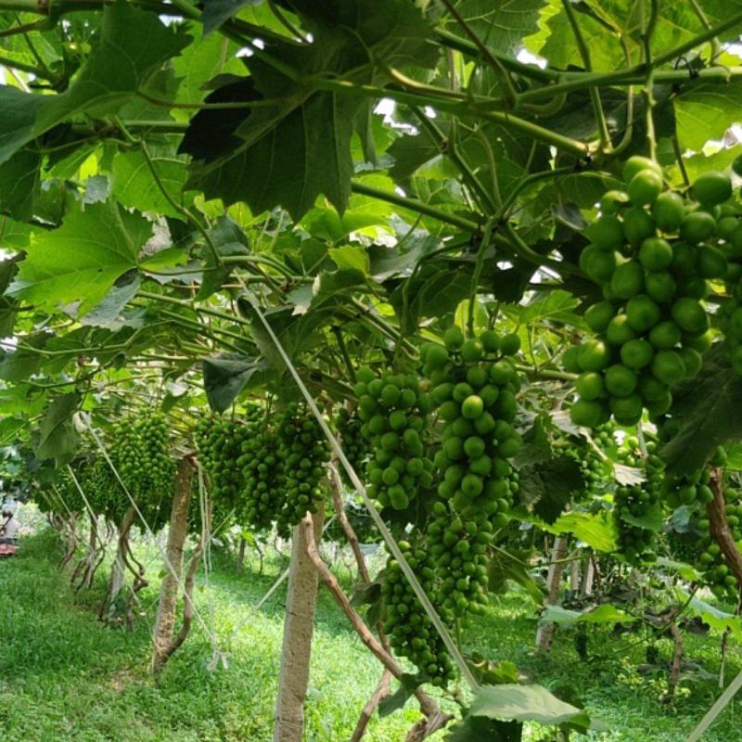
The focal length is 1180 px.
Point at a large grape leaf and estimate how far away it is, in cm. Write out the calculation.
Pixel: (80, 257)
Opposite edges: (15, 296), (143, 218)
Size in pixels = √((143 - 15)² + (296 - 218)²) = 150 px
Real size ≈ 18.0 cm
Depth = focal length · real size / size in pixels = 1180 · 18.0 / 150 = 141.6 cm
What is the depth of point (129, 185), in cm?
141.6
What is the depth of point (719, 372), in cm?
105.6
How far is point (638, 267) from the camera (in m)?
0.841
